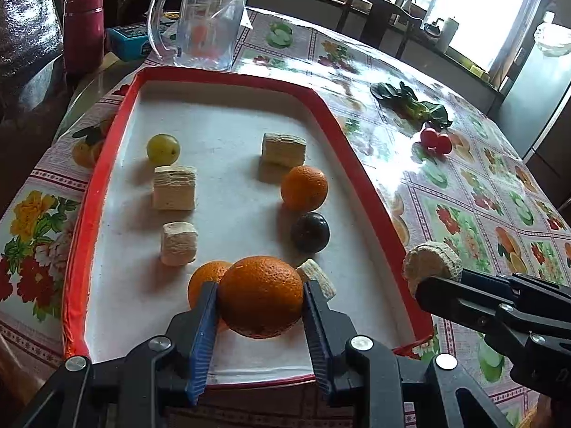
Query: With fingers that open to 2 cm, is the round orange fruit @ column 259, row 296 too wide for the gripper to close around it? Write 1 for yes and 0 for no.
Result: 1
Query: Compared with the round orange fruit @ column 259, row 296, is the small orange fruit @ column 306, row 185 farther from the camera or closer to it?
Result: Farther.
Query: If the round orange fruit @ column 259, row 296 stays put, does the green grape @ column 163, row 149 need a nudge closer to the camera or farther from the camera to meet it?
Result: Closer.
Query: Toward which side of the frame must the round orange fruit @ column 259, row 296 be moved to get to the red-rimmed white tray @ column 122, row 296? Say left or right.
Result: Left.
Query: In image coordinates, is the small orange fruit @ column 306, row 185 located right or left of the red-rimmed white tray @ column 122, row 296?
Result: Right.
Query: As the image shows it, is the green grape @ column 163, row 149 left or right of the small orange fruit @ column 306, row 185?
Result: Left.
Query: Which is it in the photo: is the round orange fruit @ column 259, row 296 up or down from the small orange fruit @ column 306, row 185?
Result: Down.
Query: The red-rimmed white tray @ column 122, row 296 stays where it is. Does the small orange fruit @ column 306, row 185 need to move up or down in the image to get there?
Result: Down.
